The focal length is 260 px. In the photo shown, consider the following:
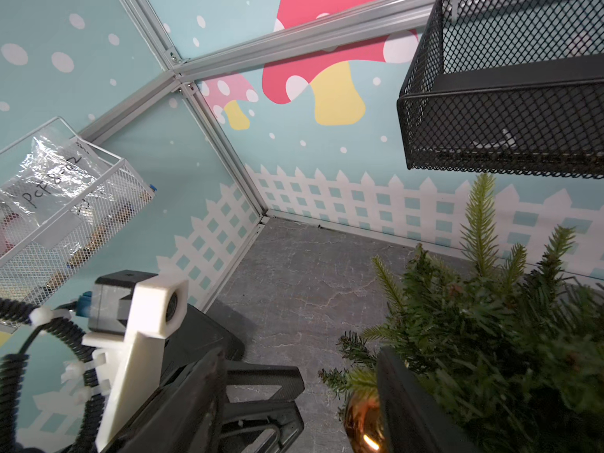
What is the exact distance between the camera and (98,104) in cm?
48.6

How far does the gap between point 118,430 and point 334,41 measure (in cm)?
43.1

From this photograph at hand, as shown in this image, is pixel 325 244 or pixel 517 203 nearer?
pixel 517 203

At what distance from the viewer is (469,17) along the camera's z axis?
27.0 cm

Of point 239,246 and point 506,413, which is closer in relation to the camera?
point 506,413

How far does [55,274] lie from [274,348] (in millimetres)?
380

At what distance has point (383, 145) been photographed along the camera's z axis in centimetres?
47.6

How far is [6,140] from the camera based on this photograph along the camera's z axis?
40.2cm

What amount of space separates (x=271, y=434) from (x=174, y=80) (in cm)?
63.9

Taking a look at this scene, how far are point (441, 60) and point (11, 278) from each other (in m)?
0.58

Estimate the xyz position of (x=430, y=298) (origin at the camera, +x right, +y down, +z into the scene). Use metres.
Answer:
(0.079, 0.041, 0.161)

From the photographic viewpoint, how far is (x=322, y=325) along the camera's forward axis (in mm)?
538

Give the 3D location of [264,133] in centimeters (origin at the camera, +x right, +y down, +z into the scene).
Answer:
(-9.0, -20.6, 61.7)

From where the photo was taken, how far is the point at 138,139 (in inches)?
21.71

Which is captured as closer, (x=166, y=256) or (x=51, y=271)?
(x=51, y=271)

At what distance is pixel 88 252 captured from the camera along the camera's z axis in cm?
40.0

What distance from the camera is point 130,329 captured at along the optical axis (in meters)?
0.15

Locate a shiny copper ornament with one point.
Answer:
[363,430]
